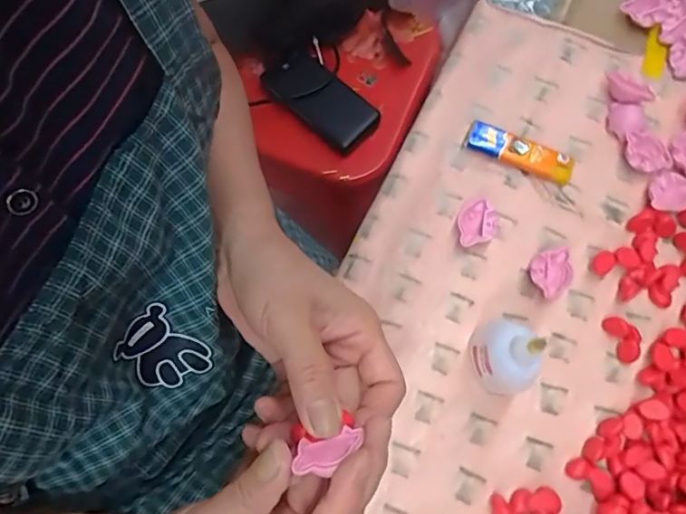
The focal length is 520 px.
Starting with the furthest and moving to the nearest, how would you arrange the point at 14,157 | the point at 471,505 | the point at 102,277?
the point at 471,505
the point at 102,277
the point at 14,157

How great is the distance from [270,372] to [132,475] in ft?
0.450

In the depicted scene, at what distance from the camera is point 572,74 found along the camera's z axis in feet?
1.345

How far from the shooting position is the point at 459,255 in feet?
1.221

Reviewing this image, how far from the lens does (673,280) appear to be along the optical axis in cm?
35.4

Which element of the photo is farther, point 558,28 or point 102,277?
point 558,28

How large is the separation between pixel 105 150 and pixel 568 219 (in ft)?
1.003

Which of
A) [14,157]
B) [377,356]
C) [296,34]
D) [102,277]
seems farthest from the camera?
[296,34]

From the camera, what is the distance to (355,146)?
0.667 meters

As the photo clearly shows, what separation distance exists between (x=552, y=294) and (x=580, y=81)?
179mm

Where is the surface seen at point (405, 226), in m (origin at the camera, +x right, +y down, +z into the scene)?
(0.045, -0.022, 0.378)

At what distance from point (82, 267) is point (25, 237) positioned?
0.027 metres

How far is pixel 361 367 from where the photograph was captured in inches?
11.47

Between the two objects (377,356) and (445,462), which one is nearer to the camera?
(377,356)

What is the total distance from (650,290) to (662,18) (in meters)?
0.224

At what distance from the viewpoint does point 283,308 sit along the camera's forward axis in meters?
0.267

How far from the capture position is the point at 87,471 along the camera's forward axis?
32.3 cm

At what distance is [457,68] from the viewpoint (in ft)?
1.378

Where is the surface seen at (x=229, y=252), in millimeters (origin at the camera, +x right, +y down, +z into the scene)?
(-64, -3, 296)

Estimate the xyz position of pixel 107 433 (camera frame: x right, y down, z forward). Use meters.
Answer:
(-0.144, 0.108, 0.317)

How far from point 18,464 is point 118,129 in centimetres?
15.7

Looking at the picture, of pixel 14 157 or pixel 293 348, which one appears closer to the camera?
pixel 14 157

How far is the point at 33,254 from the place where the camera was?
21.3 cm
